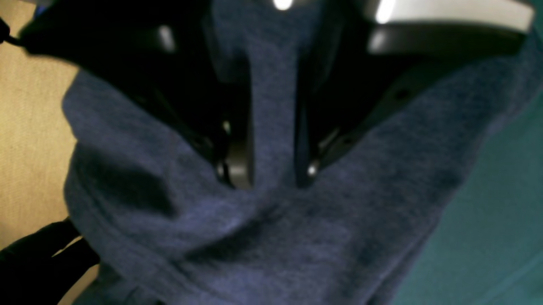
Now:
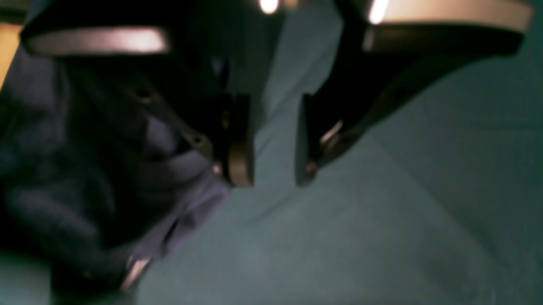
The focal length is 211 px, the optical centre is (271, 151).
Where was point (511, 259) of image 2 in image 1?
out of view
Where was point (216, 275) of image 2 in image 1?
[508, 222]
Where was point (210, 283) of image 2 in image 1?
[502, 237]
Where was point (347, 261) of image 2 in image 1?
out of view
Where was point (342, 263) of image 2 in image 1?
out of view
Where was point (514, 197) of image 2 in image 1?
out of view
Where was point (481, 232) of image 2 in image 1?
out of view
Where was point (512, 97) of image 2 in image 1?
out of view
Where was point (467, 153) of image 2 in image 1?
out of view
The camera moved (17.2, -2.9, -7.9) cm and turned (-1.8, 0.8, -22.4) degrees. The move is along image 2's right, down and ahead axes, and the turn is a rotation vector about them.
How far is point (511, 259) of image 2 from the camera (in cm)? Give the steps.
Match in image 1: out of view, so can't triangulate
Depth by eye ~ 18.6 cm
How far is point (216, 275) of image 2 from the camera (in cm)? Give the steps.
Match in image 1: (508, 222)
Lens distortion: too large to triangulate
Depth by eye ~ 22.1 cm
